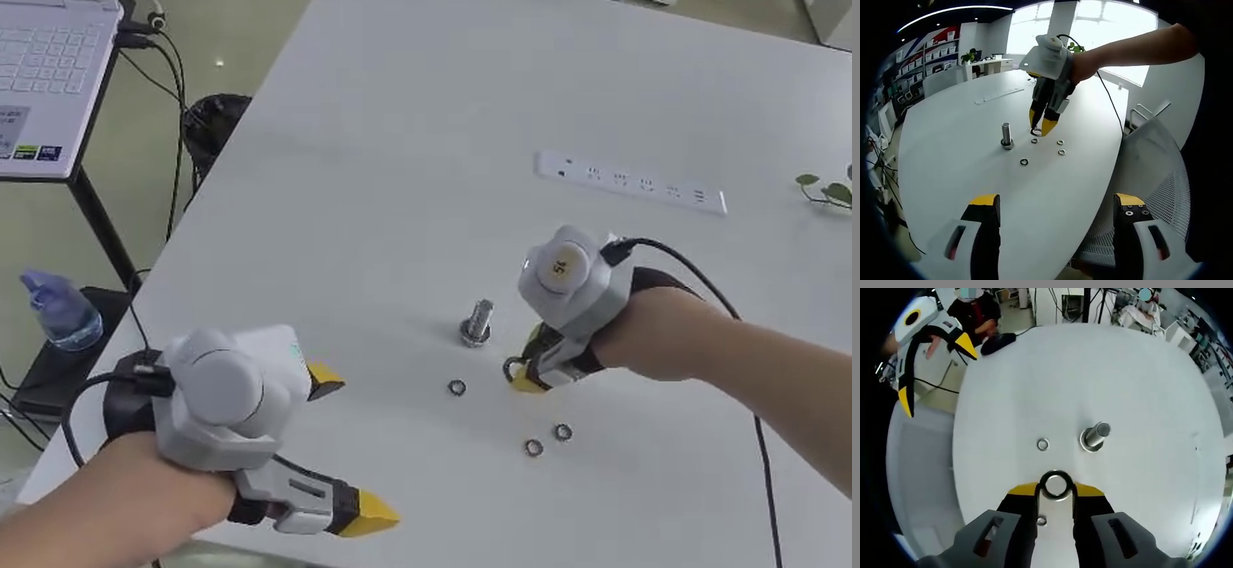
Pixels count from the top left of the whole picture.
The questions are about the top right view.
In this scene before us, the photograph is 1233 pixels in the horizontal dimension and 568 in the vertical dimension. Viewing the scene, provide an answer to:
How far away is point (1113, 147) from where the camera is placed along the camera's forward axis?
1.223ft

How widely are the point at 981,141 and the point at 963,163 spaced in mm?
89

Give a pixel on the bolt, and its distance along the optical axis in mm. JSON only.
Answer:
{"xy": [1007, 136], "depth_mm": 280}

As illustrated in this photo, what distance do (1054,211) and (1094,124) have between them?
37.0cm

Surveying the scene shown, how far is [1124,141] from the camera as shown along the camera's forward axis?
415 millimetres

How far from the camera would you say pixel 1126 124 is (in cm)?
135.5

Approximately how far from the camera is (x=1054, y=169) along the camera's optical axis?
275 mm

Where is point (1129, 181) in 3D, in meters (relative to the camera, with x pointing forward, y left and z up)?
(0.268, -0.200, -0.101)

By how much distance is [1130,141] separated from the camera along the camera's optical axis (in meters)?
0.39

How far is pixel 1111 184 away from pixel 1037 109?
253mm

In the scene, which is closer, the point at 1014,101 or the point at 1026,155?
the point at 1026,155

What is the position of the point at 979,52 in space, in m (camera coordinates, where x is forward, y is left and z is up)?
(2.455, 2.191, 2.688)

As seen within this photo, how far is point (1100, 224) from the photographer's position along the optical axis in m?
0.18

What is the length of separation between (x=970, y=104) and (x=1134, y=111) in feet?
5.88

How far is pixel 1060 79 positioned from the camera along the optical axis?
195mm

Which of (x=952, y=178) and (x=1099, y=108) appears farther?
(x=1099, y=108)

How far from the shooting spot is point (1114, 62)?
19.2cm

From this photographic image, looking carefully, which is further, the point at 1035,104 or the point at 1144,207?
the point at 1035,104
